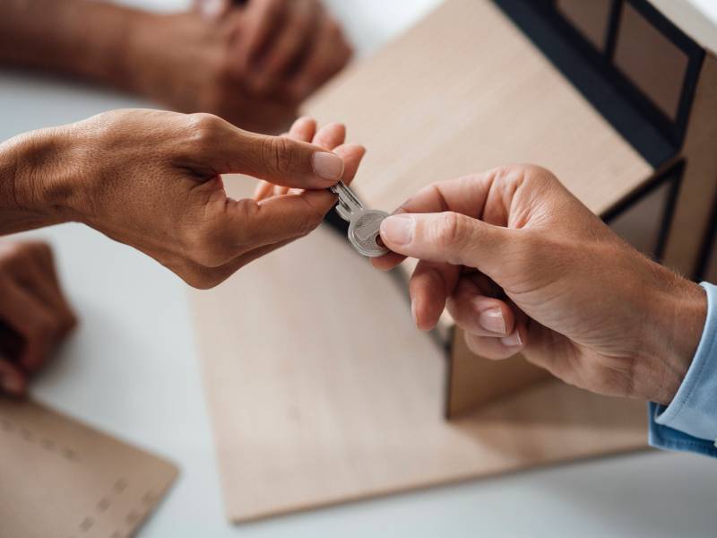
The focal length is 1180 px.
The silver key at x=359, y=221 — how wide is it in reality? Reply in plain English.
My estimate is 0.7 inches.
